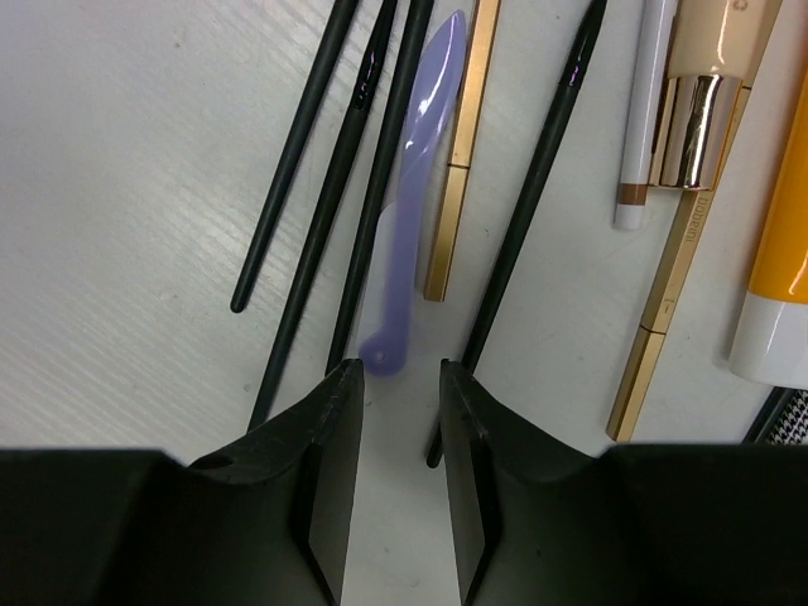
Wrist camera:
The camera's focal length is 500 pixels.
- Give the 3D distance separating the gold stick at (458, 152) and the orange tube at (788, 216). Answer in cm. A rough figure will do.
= 10
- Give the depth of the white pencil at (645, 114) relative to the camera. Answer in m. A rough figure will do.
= 0.14
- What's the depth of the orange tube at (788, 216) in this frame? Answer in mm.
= 140
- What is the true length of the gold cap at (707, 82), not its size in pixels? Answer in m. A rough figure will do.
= 0.03
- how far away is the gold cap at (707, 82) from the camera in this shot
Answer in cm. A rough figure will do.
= 13
